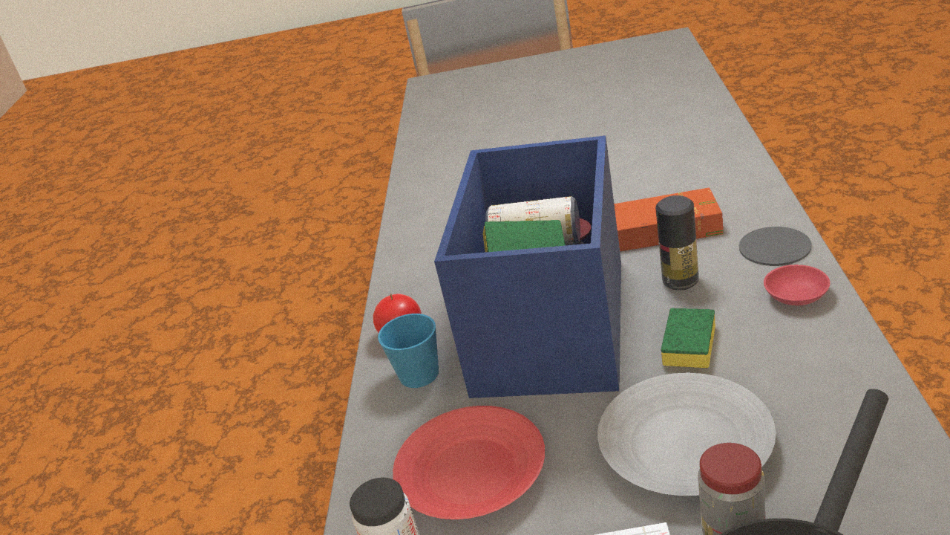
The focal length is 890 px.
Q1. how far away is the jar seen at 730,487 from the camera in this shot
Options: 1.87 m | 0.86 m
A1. 0.86 m

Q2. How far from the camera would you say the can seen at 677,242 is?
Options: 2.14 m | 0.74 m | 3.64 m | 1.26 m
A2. 1.26 m

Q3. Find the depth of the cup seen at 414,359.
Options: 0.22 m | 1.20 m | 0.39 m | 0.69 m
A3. 1.20 m

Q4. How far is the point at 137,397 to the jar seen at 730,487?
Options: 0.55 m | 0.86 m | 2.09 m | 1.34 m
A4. 2.09 m

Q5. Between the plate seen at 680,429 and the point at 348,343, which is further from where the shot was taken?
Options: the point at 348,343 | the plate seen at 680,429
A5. the point at 348,343

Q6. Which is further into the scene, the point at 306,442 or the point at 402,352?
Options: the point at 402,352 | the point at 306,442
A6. the point at 306,442

